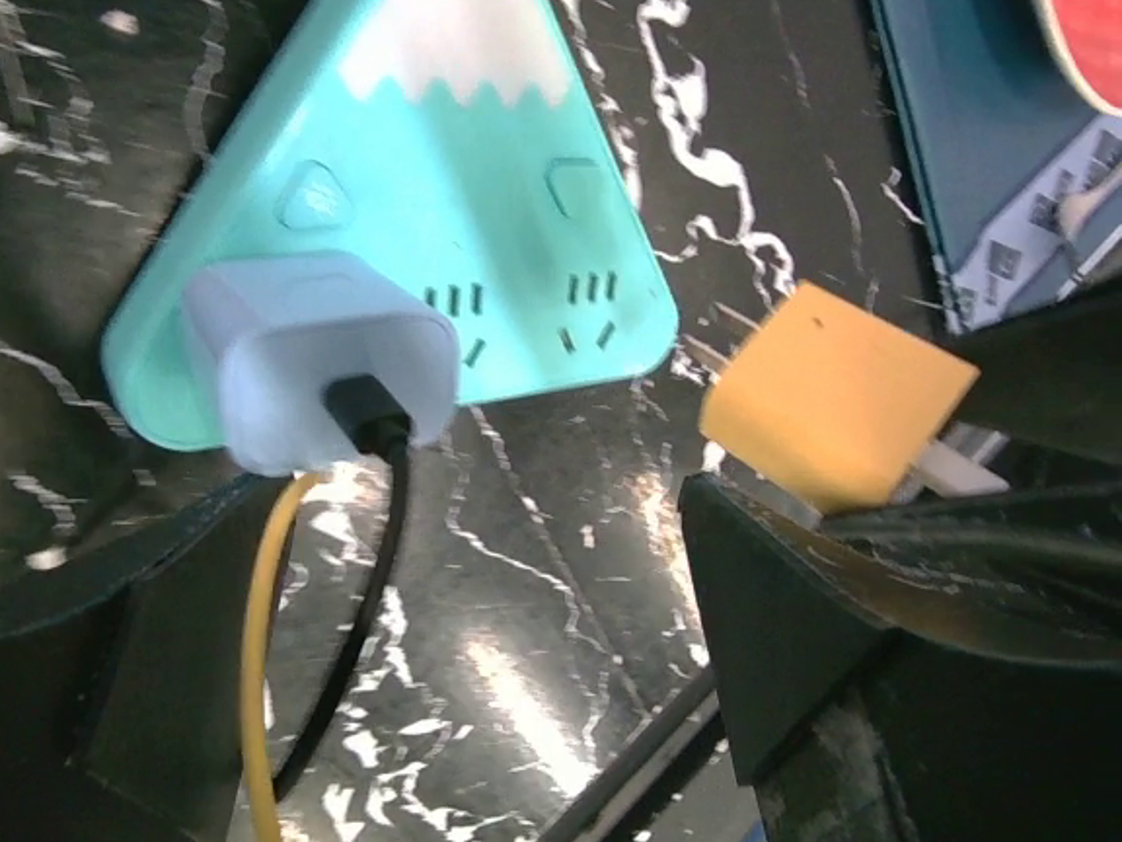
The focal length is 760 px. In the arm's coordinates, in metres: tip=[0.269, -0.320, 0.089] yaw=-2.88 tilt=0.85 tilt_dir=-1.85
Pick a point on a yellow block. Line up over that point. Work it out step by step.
Yellow block: at (830, 400)
Where the gripper would land: (354, 415)
Offset right in the image ~ 0.066 m
Offset up in the image ~ 0.015 m
Image right, in the arm's axes = (cos(yaw), sin(yaw)) = (cos(-2.88), sin(-2.88)) = (-0.966, -0.259)
Image up, in the arm's axes = (-sin(yaw), cos(yaw)) = (0.259, -0.966)
Move = offset right * image right + offset up * image up = 0.066 * (-0.966, -0.259) + 0.015 * (0.259, -0.966) = (-0.060, -0.032) m
Goal = tip + move = (0.269, -0.320) + (-0.060, -0.032) = (0.209, -0.352) m
Distance to move = sqrt((-0.060)**2 + (-0.032)**2) = 0.068 m
Lined up already (within 0.02 m)? 0.068 >= 0.02, so no
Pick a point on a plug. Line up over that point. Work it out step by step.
Plug: at (306, 342)
Where the gripper would land: (354, 415)
Offset right in the image ~ -0.037 m
Offset up in the image ~ 0.029 m
Image right, in the arm's axes = (cos(yaw), sin(yaw)) = (cos(-2.88), sin(-2.88)) = (-0.966, -0.259)
Image up, in the arm's axes = (-sin(yaw), cos(yaw)) = (0.259, -0.966)
Move = offset right * image right + offset up * image up = -0.037 * (-0.966, -0.259) + 0.029 * (0.259, -0.966) = (0.043, -0.018) m
Goal = tip + move = (0.269, -0.320) + (0.043, -0.018) = (0.312, -0.338) m
Distance to move = sqrt(0.043**2 + (-0.018)**2) = 0.047 m
Lined up already (within 0.02 m)? 0.047 >= 0.02, so no
